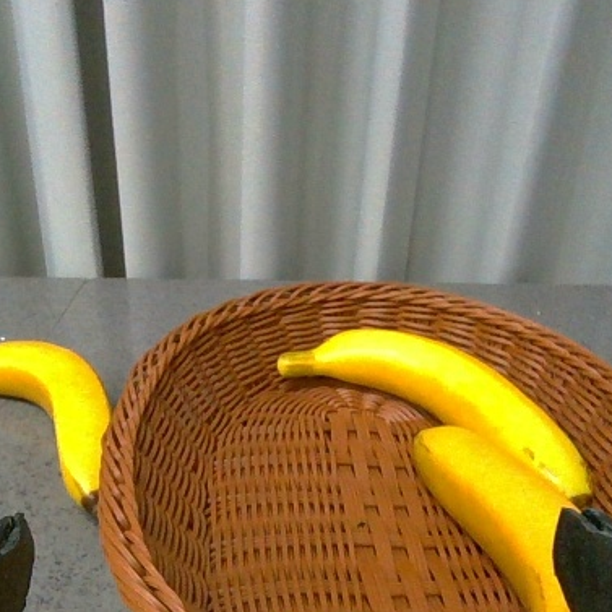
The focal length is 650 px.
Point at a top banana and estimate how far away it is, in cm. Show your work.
Position in the image: (424, 370)
Opposite edges: (325, 342), (576, 451)
Span in the image = sqrt((576 - 325)**2 + (451 - 342)**2) = 274 px
Physical span ~ 15.9 cm
Depth = focal length * physical span / span in the image = 650 * 15.9 / 274 = 37.7 cm
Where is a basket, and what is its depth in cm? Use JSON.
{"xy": [283, 557], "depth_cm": 29.9}
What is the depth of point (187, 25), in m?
0.56
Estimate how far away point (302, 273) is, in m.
0.68
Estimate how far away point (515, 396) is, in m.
0.35
